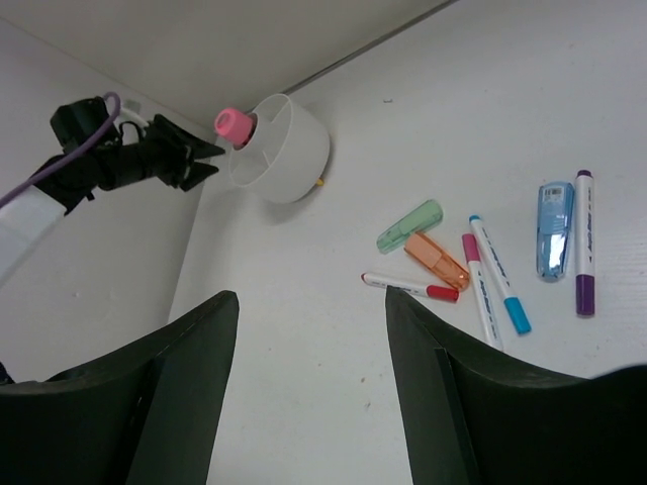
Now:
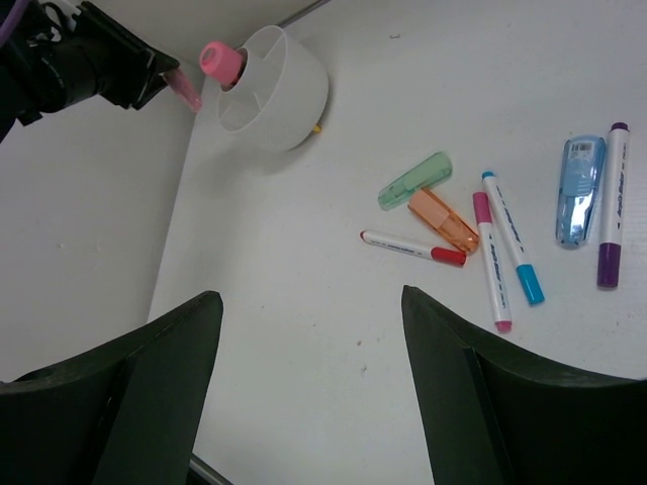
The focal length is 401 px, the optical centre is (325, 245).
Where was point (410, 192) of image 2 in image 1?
[406, 236]
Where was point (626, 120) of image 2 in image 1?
[589, 168]
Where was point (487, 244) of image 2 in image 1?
[477, 280]
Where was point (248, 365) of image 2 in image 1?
[255, 407]
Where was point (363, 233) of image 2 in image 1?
[364, 275]
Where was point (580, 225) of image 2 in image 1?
[557, 260]
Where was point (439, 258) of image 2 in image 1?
[434, 295]
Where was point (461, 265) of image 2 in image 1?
[454, 300]
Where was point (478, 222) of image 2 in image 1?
[468, 261]
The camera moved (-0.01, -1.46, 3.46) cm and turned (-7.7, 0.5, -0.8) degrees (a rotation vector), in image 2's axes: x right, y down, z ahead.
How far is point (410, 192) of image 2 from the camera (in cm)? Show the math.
In image 1: (406, 236)
Lens distortion: small
With the camera's turn undone = (406, 236) rotated by (7.7, -0.5, 0.8) degrees = (404, 183)
Disparity in y = 183 - 192 = -9 px, too small to triangulate
Depth by eye ~ 41.3 cm
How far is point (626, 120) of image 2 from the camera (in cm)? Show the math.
In image 1: (589, 168)
Lens distortion: small
With the camera's turn undone = (589, 168) rotated by (7.7, -0.5, 0.8) degrees = (595, 115)
Disparity in x = 595 - 626 = -31 px
Pixels from centre = 595 - 325 = 270 px
Depth = (focal length * move right - pixels from centre * move ahead) / disparity = (401 * (-0.01) - 270 * 3.46) / (-31) = (-4.01 - 934.2) / (-31) = -938.21 / (-31) = 30.3 cm
